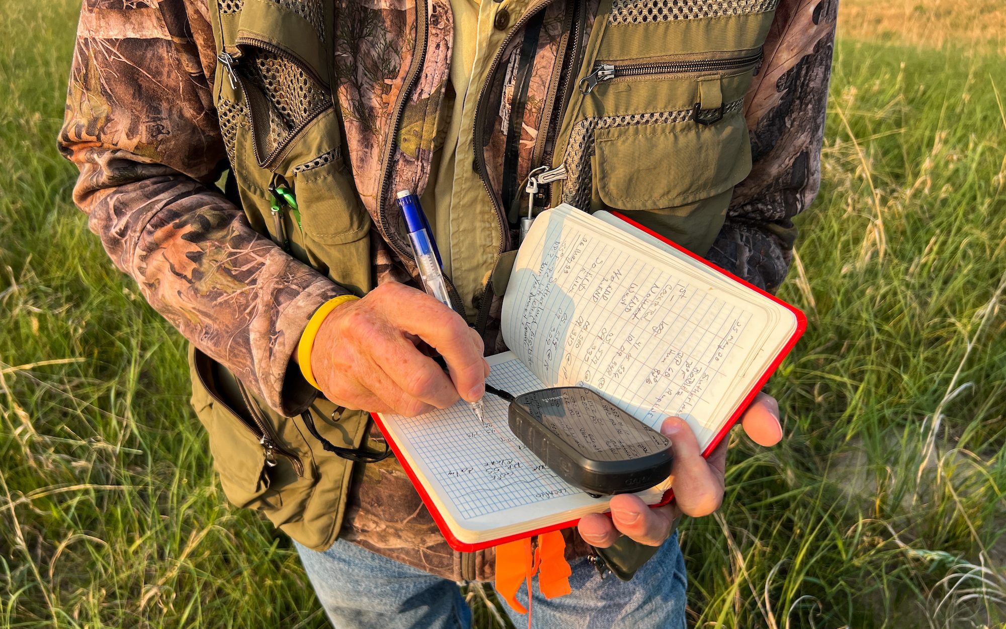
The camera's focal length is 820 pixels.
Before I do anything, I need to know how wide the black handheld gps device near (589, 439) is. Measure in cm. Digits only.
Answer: 4.7
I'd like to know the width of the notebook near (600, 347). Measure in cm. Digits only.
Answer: 15.6
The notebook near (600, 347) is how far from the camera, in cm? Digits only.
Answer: 47.0
